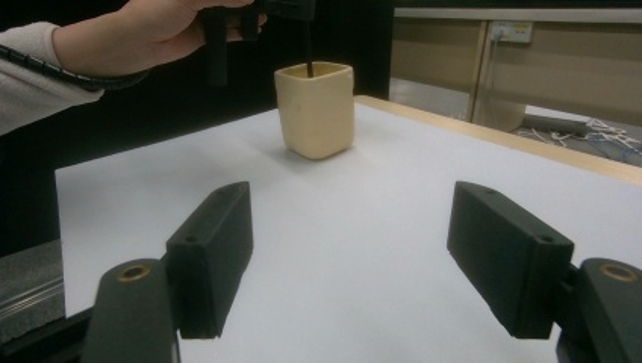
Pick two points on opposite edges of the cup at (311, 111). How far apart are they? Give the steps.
True size ≈ 9.6 cm
Edges: (280, 115), (352, 106)
Size in the image = sqrt((352 - 280)^2 + (115 - 106)^2) = 73 px
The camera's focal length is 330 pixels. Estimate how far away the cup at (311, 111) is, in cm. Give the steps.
Distance from the camera = focal length * true size / size in the image = 330 * 9.6 / 73 = 43.4 cm
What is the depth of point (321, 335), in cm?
22.3
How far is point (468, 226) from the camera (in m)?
0.10
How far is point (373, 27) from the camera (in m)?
1.30
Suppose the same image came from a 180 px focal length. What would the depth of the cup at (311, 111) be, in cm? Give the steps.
Distance from the camera = focal length * true size / size in the image = 180 * 9.6 / 73 = 23.7 cm
